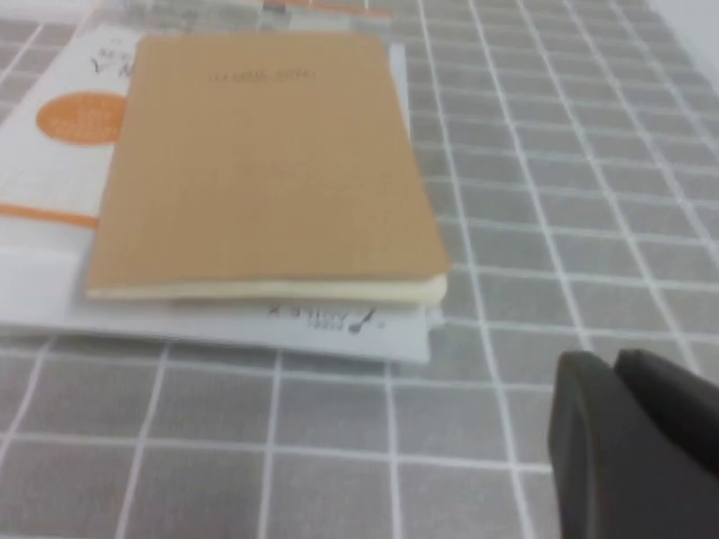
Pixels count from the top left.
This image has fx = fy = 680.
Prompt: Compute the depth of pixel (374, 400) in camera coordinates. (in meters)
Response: 0.294 m

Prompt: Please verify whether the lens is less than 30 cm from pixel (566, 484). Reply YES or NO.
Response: YES

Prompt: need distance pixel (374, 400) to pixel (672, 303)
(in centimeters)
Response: 17.5 cm

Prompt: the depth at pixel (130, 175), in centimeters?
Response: 32.4 cm

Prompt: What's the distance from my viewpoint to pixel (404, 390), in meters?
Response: 0.299 m

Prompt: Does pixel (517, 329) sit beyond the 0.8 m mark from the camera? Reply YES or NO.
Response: NO

